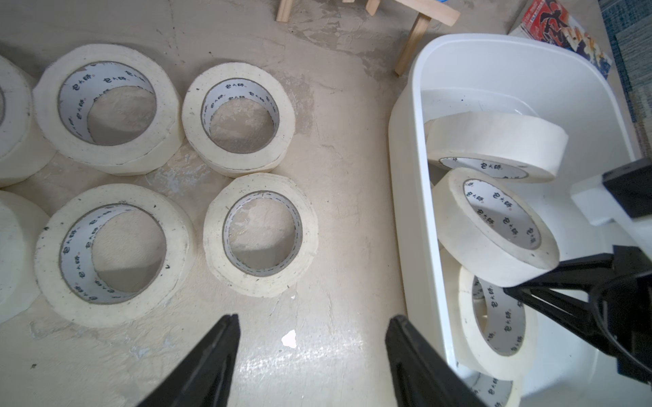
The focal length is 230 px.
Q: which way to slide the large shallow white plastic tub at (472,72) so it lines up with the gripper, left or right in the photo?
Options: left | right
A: left
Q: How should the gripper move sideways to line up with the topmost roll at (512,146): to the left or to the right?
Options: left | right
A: right
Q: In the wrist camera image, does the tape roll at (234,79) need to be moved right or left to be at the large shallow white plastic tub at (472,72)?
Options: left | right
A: right
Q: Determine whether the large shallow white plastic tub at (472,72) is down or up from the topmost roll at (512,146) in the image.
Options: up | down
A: up
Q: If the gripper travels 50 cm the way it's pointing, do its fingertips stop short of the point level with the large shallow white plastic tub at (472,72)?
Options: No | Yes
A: No
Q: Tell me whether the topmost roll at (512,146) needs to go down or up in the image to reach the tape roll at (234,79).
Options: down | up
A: up
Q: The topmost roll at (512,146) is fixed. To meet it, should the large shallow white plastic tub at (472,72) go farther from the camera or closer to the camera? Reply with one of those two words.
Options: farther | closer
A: closer
